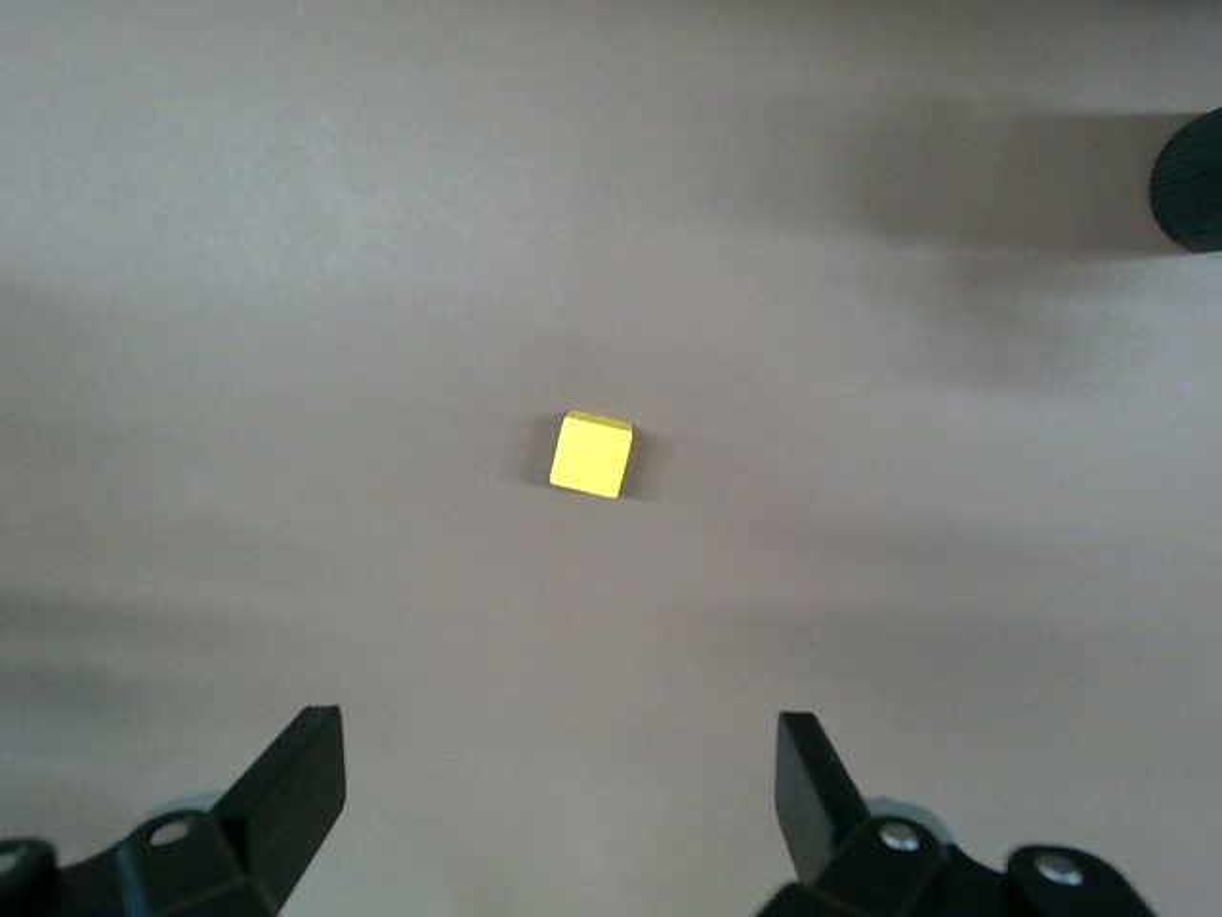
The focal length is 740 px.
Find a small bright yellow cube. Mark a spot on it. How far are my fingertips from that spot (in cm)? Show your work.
Where the fingertips would meet: at (567, 730), depth ≈ 16.4 cm
Small bright yellow cube: at (592, 449), depth ≈ 51.9 cm
Ahead = object depth - fingertip depth = 51.9 - 16.4 = 35.5 cm
Right of the fingertips ≈ -0.5 cm
Down from the fingertips ≈ -6.8 cm
Straight-line distance = √(ahead² + right² + down²) = √(35.5² + (-0.5)² + (-6.8)²) = 36.1 cm
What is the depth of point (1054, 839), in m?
0.61
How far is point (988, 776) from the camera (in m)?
0.61
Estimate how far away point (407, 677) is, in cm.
60.7
